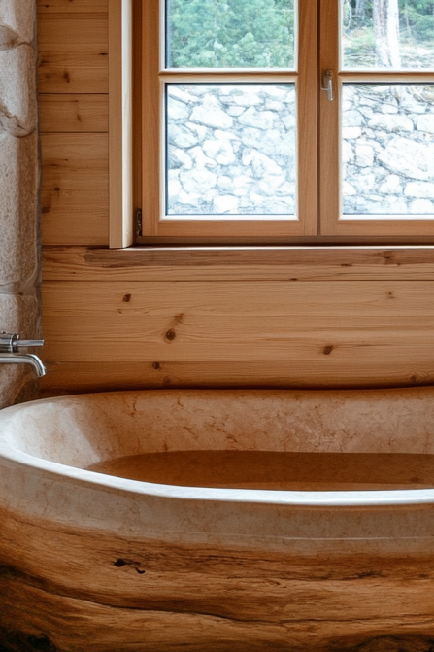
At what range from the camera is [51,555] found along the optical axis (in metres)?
1.49

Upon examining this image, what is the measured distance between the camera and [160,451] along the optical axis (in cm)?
220

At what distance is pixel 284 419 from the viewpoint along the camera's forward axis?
85.3 inches

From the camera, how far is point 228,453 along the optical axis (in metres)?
2.18

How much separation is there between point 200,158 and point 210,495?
126 cm

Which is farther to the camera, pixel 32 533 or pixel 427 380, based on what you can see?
pixel 427 380

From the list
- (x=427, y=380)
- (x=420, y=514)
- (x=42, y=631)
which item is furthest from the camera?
(x=427, y=380)

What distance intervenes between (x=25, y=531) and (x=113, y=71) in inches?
51.1

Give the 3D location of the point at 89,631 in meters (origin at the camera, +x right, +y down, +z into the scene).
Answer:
(-0.22, 0.54, 1.49)

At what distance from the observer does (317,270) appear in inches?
86.3

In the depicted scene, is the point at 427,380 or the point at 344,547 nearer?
the point at 344,547

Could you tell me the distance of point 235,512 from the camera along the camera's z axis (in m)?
1.34

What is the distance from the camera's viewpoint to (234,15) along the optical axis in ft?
7.50

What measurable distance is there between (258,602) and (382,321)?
3.41 feet

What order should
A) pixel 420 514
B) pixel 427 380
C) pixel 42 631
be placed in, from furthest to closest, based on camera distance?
pixel 427 380, pixel 42 631, pixel 420 514

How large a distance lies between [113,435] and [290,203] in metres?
0.84

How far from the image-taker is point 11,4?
2003mm

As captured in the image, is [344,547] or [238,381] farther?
[238,381]

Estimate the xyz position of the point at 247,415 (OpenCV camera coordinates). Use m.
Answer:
(0.09, 0.24, 2.18)

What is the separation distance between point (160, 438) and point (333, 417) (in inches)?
18.9

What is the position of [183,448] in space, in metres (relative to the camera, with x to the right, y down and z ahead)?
(-0.09, 0.33, 2.20)

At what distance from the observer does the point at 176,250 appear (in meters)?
2.21

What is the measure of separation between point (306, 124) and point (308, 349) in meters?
0.67
